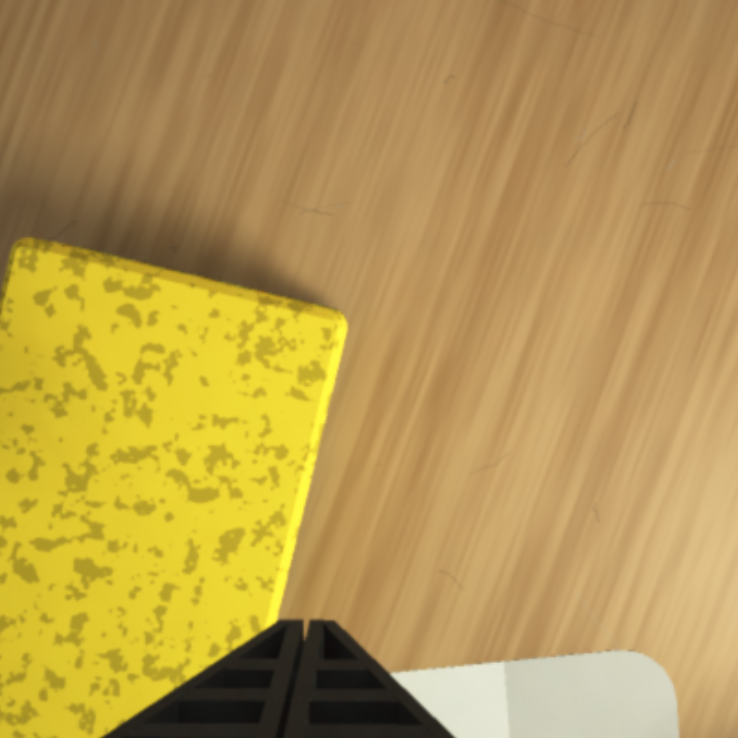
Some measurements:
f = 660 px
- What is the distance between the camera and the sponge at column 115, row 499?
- about 142 mm
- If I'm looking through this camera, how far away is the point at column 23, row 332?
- about 137 mm
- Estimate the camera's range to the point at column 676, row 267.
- about 171 mm
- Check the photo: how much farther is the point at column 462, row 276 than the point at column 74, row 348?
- about 31 mm
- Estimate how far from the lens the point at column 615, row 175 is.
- about 167 mm
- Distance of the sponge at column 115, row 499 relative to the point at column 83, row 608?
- about 24 mm
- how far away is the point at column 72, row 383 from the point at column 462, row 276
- about 96 mm
